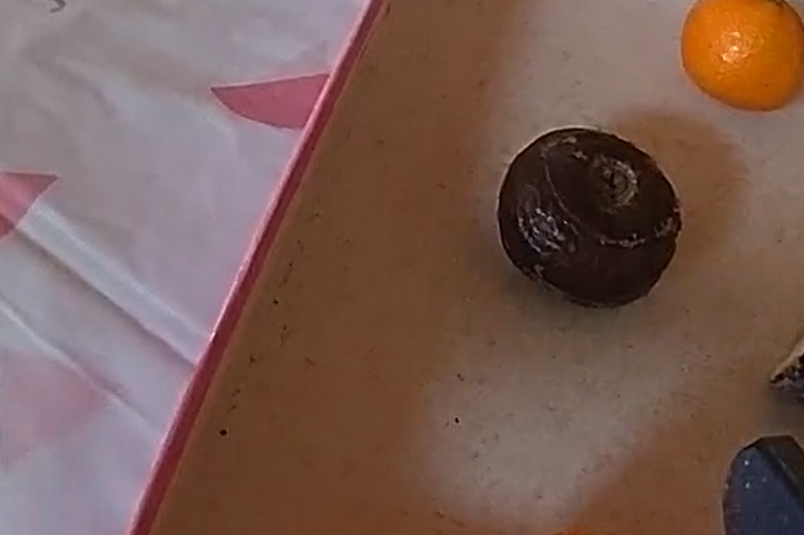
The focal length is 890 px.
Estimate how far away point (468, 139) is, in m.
0.226
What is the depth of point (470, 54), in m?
0.249
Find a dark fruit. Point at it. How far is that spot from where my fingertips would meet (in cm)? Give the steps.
Where the fingertips would meet: at (349, 409), depth: about 13.1 cm
Dark fruit: at (588, 210), depth: about 18.5 cm
Ahead = object depth - fingertip depth = 18.5 - 13.1 = 5.4 cm
Right of the fingertips: about 5.1 cm
Down from the fingertips: about -2.8 cm
Distance = sqrt(ahead^2 + right^2 + down^2) = sqrt(5.4^2 + 5.1^2 + (-2.8)^2) = 7.9 cm
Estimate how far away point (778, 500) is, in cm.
9.4
